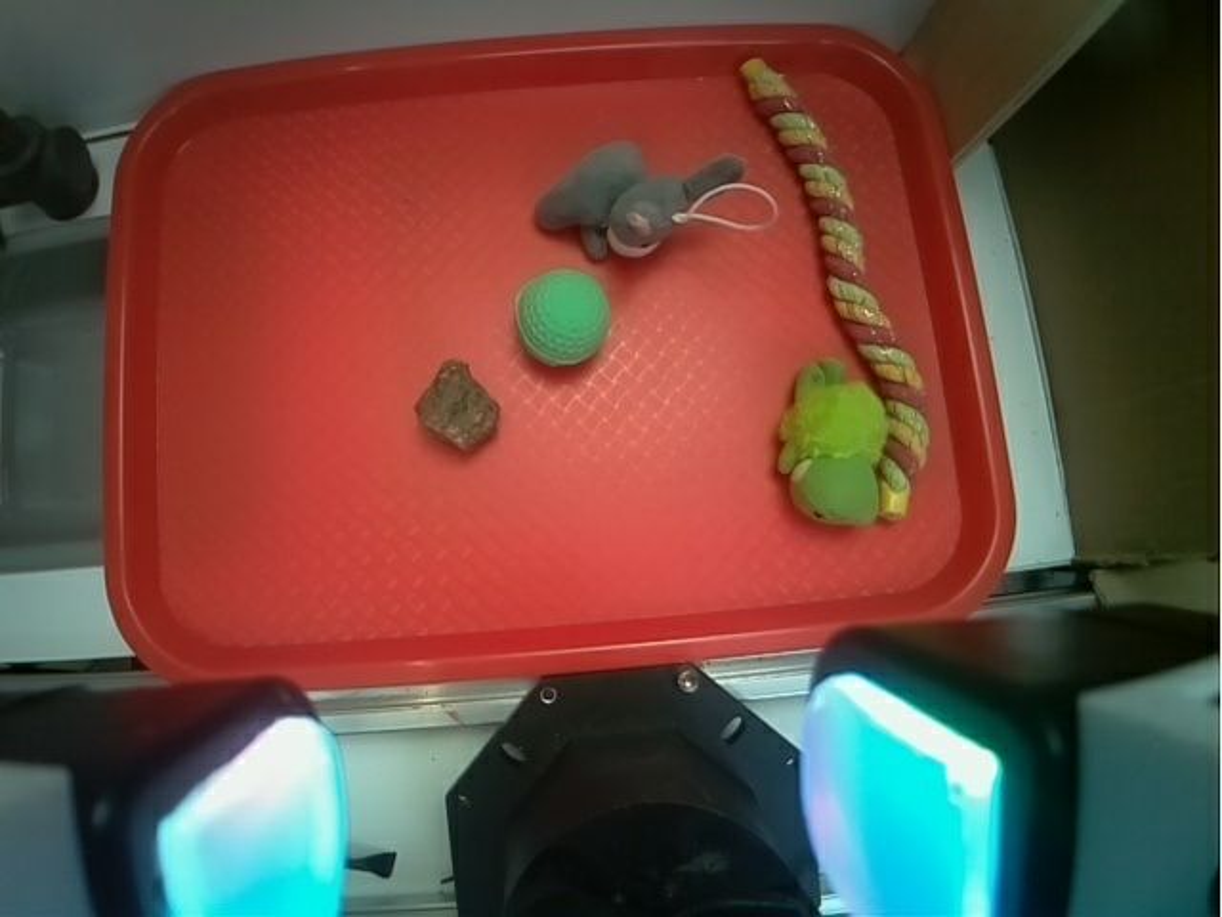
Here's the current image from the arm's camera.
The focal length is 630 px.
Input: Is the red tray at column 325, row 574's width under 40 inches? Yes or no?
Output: yes
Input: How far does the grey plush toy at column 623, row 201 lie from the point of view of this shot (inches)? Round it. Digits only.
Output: 11
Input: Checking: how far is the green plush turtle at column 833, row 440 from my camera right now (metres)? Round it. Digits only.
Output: 0.26
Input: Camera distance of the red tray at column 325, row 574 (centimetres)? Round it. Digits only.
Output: 29
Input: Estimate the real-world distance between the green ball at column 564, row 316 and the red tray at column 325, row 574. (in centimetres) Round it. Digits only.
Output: 16
